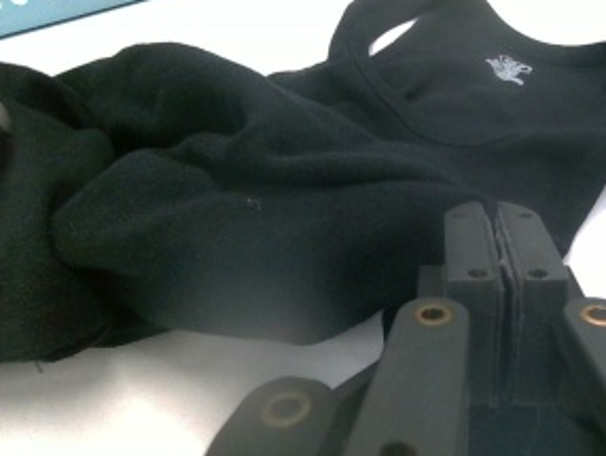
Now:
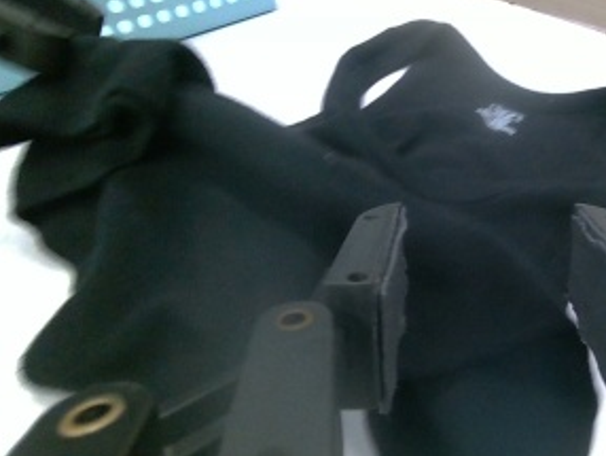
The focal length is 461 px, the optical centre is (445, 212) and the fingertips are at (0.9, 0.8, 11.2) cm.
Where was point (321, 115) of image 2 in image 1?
[328, 61]
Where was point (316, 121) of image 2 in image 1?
[322, 66]
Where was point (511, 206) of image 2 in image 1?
[517, 152]
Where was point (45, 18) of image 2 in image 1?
out of view
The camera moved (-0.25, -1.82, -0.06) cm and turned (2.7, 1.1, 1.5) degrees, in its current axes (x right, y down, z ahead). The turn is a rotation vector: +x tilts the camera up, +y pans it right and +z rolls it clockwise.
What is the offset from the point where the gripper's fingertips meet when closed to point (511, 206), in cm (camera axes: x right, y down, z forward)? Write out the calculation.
In image 1: (517, 152)
Lens distortion: small
Without the rotation = (517, 152) rotated by (-2.7, -1.1, -1.5) degrees = (506, 172)
Disparity in y = 172 - 206 = -34 px
Pixels from centre = 172 - 212 = -40 px
Depth = (focal length * move down - pixels from centre * move ahead) / disparity = (461 * (-1.82) - (-40) * (-0.06)) / (-34) = (-839.02 - 2.4) / (-34) = -841.42 / (-34) = 24.7 cm
Right of the camera = (x - centre x) * depth / focal length = (511 - 445) * 24.7 / 461 = 3.5 cm
Down from the camera = (y - centre y) * depth / focal length = (206 - 212) * 24.7 / 461 = -0.3 cm
Offset = (right, down, depth) - fingertips = (3.5, -0.3, 24.7) - (0.9, 0.8, 11.2) = (2.6, -1.1, 13.5) cm
Would the fingertips close on that exact spot? no
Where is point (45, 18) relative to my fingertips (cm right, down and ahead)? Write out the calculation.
In image 1: out of view, so can't triangulate
Depth by eye ≈ 19.7 cm
Right of the camera ≈ -17.2 cm
Down from the camera ≈ -8.4 cm
Offset = (right, down, depth) - fingertips = (-17.2, -8.4, 19.7) - (0.9, 0.8, 11.2) = (-18.1, -9.2, 8.5) cm
Would the fingertips close on that exact spot? no
